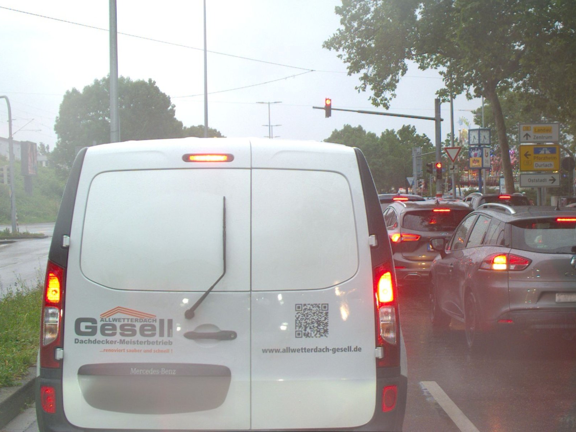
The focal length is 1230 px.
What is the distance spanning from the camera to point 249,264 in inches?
215

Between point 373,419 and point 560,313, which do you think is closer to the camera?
point 373,419

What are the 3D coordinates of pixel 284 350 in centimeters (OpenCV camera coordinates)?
(-2, 59, 547)

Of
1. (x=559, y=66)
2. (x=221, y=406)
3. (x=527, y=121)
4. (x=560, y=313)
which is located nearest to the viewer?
(x=221, y=406)

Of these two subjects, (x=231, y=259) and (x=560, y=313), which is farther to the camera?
(x=560, y=313)

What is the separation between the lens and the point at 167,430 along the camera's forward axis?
215 inches

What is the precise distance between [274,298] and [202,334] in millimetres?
359

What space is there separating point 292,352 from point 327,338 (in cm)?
17

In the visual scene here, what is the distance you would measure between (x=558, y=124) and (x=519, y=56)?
5748 mm

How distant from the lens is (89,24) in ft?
18.2

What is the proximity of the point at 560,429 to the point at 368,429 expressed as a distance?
20.4ft

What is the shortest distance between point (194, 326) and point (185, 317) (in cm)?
7

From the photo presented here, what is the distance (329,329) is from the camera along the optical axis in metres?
5.47

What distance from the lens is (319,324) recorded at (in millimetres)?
5475

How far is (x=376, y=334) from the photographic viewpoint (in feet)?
18.0

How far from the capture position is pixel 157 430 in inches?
214

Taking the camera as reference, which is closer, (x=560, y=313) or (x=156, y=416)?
(x=156, y=416)

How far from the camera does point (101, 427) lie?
18.0 feet

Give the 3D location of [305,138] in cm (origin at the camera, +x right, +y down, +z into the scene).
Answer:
(8, -34, 551)

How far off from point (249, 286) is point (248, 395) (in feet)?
1.56

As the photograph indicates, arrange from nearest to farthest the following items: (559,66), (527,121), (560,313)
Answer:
1. (560,313)
2. (559,66)
3. (527,121)

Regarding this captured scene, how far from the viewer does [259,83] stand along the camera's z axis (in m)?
5.46

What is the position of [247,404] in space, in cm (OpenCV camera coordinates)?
(-18, 83, 546)
